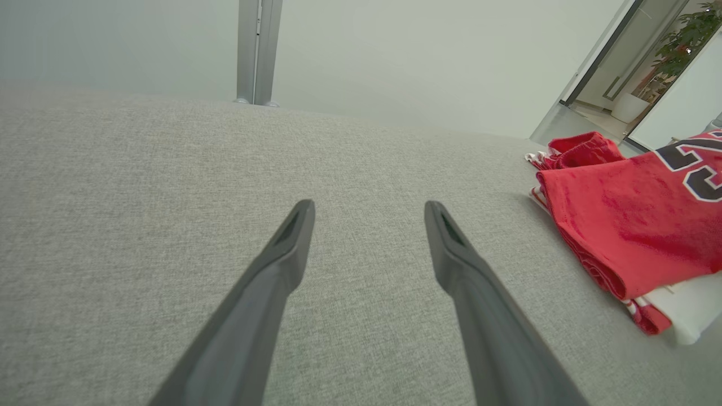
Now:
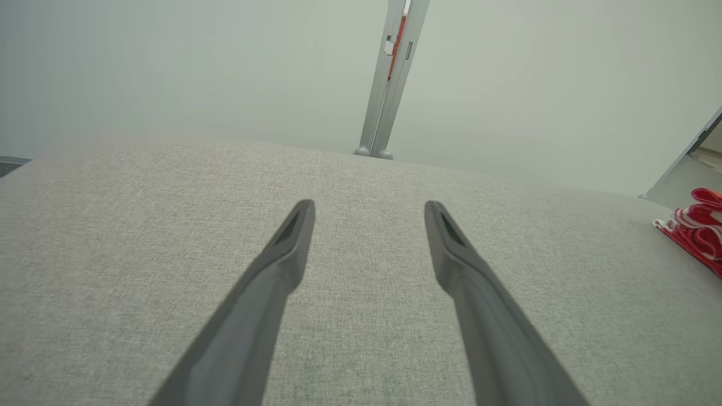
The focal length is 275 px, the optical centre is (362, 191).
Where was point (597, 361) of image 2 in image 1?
[448, 301]
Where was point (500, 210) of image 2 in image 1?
[368, 150]
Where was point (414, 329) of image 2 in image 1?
[205, 305]
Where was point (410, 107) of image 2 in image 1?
[292, 50]
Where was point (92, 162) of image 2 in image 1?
out of view
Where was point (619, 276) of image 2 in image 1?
[484, 207]
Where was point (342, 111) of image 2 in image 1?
[207, 54]
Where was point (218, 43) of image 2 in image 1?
out of view
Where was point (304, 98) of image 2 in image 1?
[153, 38]
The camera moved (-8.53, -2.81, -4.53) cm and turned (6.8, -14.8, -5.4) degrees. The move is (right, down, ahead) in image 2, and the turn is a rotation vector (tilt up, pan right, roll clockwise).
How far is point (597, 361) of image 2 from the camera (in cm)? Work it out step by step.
In image 1: (448, 301)
Lens distortion: too large to triangulate
Depth by eye ≈ 19.7 cm
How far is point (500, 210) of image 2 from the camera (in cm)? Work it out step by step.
In image 1: (368, 150)
Lens distortion: small
Corrected for the turn = (368, 150) rotated by (-6.8, 14.8, 5.4) degrees = (443, 186)
Disparity in x = 443 - 500 = -57 px
Pixels from centre = 443 - 362 = 81 px
Depth = (focal length × move right - pixels from centre × move ahead) / disparity = (275 × (-8.53) - 81 × (-4.53)) / (-57) = (-2345.75 - (-366.93)) / (-57) = -1978.82 / (-57) = 34.7 cm
